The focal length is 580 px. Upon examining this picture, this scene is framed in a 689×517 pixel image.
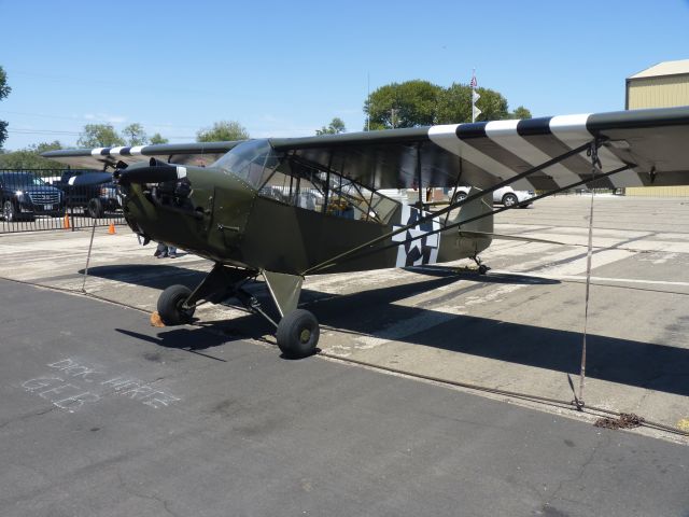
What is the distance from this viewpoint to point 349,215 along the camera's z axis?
8680 mm

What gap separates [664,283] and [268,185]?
323 inches

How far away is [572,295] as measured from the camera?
33.5ft

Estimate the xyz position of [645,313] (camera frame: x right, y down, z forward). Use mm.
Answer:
(4536, 836, 8797)

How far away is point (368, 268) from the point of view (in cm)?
914

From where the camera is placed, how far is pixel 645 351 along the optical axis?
6895mm

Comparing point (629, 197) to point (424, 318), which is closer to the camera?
point (424, 318)

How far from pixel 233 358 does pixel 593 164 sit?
14.4 feet

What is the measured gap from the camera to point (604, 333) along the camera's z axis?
304 inches

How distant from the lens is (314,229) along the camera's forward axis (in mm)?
8039

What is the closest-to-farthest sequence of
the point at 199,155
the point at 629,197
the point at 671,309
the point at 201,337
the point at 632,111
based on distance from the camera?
the point at 632,111
the point at 201,337
the point at 671,309
the point at 199,155
the point at 629,197

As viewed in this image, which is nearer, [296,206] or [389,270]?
[296,206]

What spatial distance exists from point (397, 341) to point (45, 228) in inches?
786

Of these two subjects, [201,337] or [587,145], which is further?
[201,337]

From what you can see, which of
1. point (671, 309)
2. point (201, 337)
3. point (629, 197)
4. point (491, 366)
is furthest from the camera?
point (629, 197)

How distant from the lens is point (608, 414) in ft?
16.6

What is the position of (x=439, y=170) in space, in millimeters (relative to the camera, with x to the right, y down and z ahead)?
(1354, -1247, 8297)

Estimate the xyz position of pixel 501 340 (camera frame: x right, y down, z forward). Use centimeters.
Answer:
(200, 105, 744)

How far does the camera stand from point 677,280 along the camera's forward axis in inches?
456

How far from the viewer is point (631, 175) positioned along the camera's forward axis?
6.86 metres

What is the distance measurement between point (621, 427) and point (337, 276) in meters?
8.15

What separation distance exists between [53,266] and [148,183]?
28.6ft

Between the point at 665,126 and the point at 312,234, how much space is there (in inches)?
176
